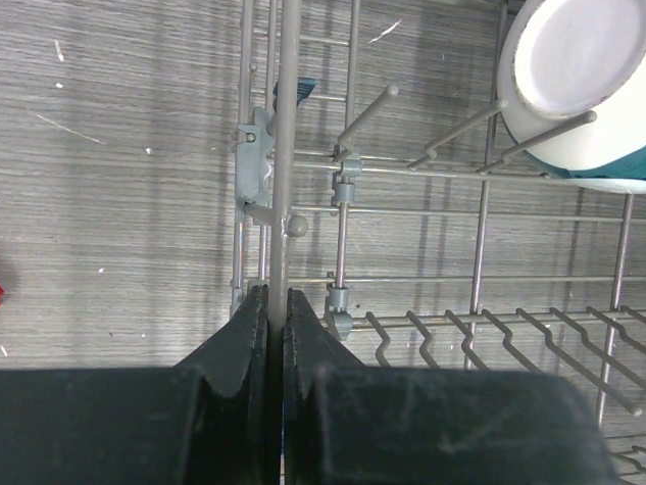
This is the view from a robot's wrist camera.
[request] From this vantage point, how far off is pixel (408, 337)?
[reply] It's 30.8cm away.
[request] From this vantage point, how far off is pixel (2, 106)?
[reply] It's 21.3cm away.
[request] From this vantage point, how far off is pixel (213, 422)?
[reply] It's 4.3cm away.
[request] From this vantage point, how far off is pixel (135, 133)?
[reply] It's 23.6cm away.
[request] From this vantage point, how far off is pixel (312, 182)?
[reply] It's 27.2cm away.
